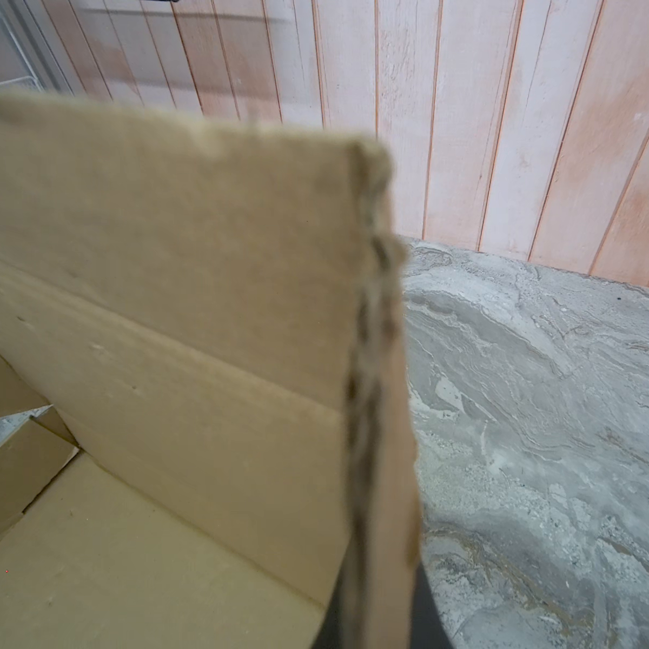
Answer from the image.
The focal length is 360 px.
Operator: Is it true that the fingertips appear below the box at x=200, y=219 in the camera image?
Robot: yes
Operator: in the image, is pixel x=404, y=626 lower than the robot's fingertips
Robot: yes
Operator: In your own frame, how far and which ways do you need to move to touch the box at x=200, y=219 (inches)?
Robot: left by 1 in, then up by 3 in, then back by 0 in
